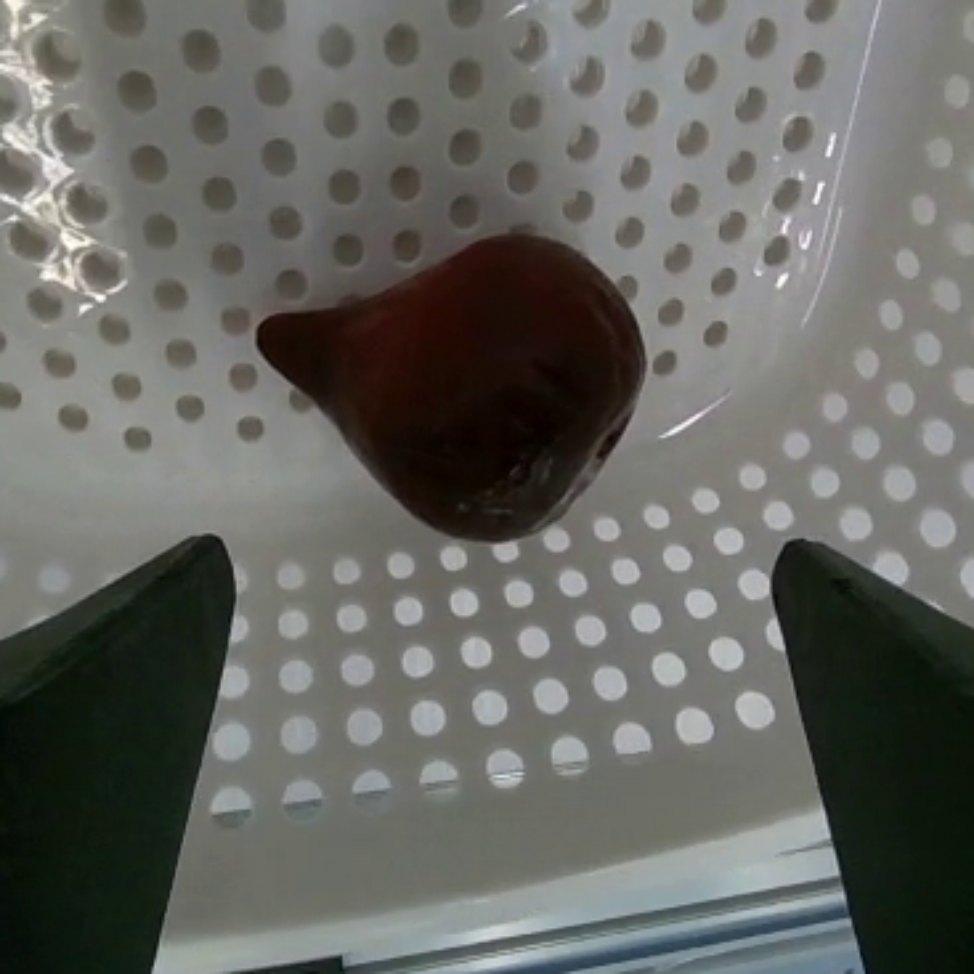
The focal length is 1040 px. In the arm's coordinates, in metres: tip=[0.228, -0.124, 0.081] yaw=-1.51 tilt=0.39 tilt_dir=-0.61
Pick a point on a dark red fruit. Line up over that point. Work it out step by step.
Dark red fruit: pixel (481, 383)
Where the gripper would land: (467, 451)
Error right in the image ≈ 0.004 m
Error up in the image ≈ 0.011 m
Image right, in the arm's axes = (cos(yaw), sin(yaw)) = (cos(-1.51), sin(-1.51)) = (0.061, -0.998)
Image up, in the arm's axes = (-sin(yaw), cos(yaw)) = (0.998, 0.061)
Move = error right × image right + error up × image up = 0.004 × (0.061, -0.998) + 0.011 × (0.998, 0.061) = (0.011, -0.003) m
Goal = tip + move = (0.228, -0.124) + (0.011, -0.003) = (0.239, -0.127) m
Length of the move = √(0.011² + (-0.003)²) = 0.011 m
Lined up before the move (within 0.02 m)? 0.011 < 0.02, so yes
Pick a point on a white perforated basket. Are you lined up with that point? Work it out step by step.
White perforated basket: pixel (70, 86)
Where the gripper would land: (467, 451)
Error right in the image ≈ -0.056 m
Error up in the image ≈ 0.055 m
Image right, in the arm's axes = (cos(yaw), sin(yaw)) = (cos(-1.51), sin(-1.51)) = (0.061, -0.998)
Image up, in the arm's axes = (-sin(yaw), cos(yaw)) = (0.998, 0.061)
Move = error right × image right + error up × image up = -0.056 × (0.061, -0.998) + 0.055 × (0.998, 0.061) = (0.051, 0.059) m
Goal = tip + move = (0.228, -0.124) + (0.051, 0.059) = (0.279, -0.065) m
Length of the move = √(0.051² + 0.059²) = 0.078 m
Lined up (within 0.02 m)? 0.078 ≥ 0.02, so no
